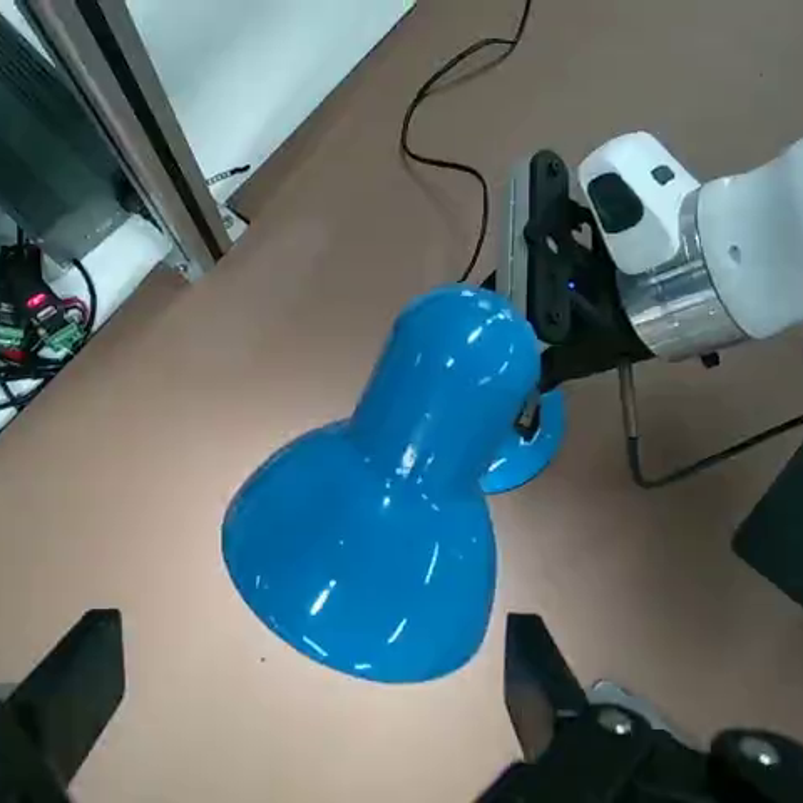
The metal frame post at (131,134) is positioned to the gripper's left.
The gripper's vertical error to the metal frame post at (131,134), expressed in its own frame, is 7.4 inches up.
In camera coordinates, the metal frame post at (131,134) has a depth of 15.4 inches.
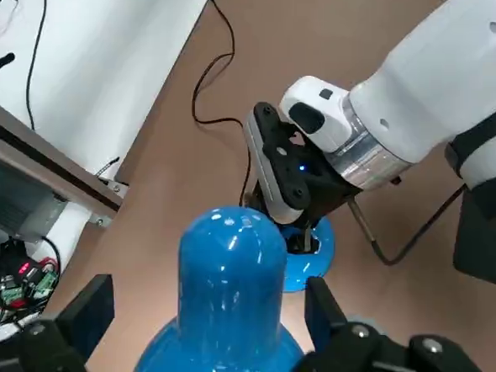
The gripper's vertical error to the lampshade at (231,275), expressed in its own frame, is 0.4 inches up.
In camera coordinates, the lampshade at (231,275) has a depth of 5.4 inches.
